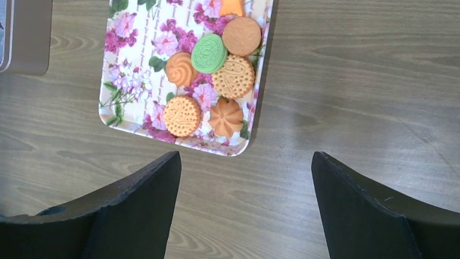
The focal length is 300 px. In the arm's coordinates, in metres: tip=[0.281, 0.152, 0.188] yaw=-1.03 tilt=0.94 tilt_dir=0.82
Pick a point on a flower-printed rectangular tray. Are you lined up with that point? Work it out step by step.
Flower-printed rectangular tray: pixel (163, 7)
Going straight down, the gripper lands at: (304, 142)
Gap right in the picture: about -0.163 m
Gap up in the picture: about 0.163 m
Picture right, in the arm's axes = (cos(yaw), sin(yaw)) = (cos(-1.03), sin(-1.03)) = (0.515, -0.857)
Picture up, in the arm's axes = (-sin(yaw), cos(yaw)) = (0.857, 0.515)
Move = gap right * picture right + gap up * picture up = -0.163 * (0.515, -0.857) + 0.163 * (0.857, 0.515) = (0.056, 0.224) m
Target = tip + move = (0.281, 0.152) + (0.056, 0.224) = (0.337, 0.376) m
Length of the move = sqrt(0.056^2 + 0.224^2) = 0.231 m
Lined up (within 0.02 m)? 0.231 >= 0.02, so no
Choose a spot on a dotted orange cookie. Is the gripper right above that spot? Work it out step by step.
Dotted orange cookie: pixel (182, 114)
Going straight down, the gripper lands at: (304, 142)
Gap right in the picture: about -0.136 m
Gap up in the picture: about 0.032 m
Picture right, in the arm's axes = (cos(yaw), sin(yaw)) = (cos(-1.03), sin(-1.03)) = (0.515, -0.857)
Picture up, in the arm's axes = (-sin(yaw), cos(yaw)) = (0.857, 0.515)
Move = gap right * picture right + gap up * picture up = -0.136 * (0.515, -0.857) + 0.032 * (0.857, 0.515) = (-0.043, 0.133) m
Target = tip + move = (0.281, 0.152) + (-0.043, 0.133) = (0.238, 0.285) m
Length of the move = sqrt((-0.043)^2 + 0.133^2) = 0.140 m
Lined up (within 0.02 m)? 0.140 >= 0.02, so no
